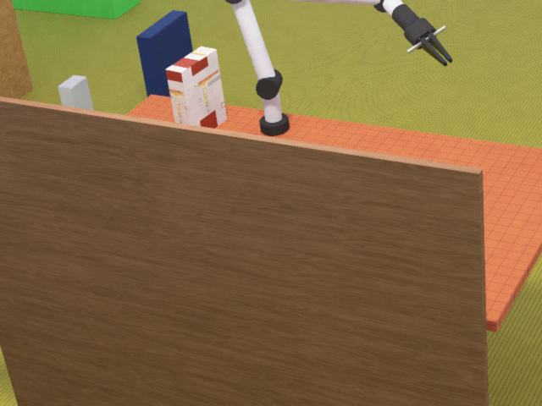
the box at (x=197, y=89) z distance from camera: 10.6 ft
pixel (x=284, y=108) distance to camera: 15.8 ft
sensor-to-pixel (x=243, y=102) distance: 16.1 ft
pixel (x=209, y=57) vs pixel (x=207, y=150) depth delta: 2.6 ft
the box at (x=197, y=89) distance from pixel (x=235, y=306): 2.7 ft
